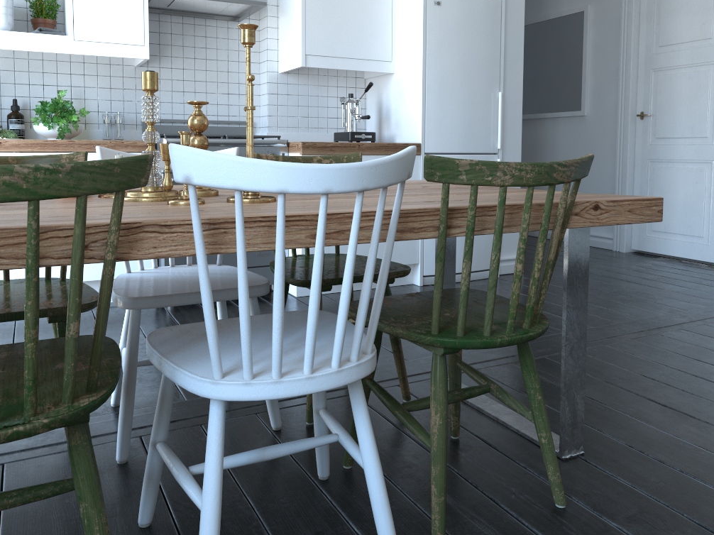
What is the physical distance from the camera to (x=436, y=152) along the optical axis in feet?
12.4

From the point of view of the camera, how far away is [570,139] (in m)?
5.58

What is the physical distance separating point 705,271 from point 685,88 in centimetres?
139

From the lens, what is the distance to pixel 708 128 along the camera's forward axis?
450 centimetres

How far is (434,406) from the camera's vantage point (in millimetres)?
1380

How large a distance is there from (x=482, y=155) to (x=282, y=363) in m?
3.10

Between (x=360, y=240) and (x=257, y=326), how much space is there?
0.37 m

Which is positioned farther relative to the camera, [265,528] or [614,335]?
[614,335]

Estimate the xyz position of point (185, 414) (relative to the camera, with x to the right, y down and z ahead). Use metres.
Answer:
(-0.54, 0.46, 2.02)

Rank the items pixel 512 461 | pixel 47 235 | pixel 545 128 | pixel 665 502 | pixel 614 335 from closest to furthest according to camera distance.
pixel 47 235, pixel 665 502, pixel 512 461, pixel 614 335, pixel 545 128

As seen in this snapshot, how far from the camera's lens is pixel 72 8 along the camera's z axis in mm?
3135

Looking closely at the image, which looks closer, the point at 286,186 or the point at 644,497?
the point at 286,186

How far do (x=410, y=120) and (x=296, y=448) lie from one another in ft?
9.13

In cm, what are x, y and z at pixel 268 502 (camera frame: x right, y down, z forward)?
(-21, 55, 155)

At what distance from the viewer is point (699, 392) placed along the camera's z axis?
7.32 feet

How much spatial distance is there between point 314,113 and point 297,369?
3.20 meters

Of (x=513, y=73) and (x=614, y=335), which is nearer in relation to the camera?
(x=614, y=335)

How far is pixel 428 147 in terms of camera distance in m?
3.75

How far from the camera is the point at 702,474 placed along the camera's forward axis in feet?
5.55

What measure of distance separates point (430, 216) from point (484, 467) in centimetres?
80

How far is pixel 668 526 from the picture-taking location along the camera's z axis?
4.82 feet

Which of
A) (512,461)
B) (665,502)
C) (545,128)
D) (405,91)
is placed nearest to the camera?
(665,502)

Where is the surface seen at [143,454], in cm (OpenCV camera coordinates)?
(-58, 51, 178)
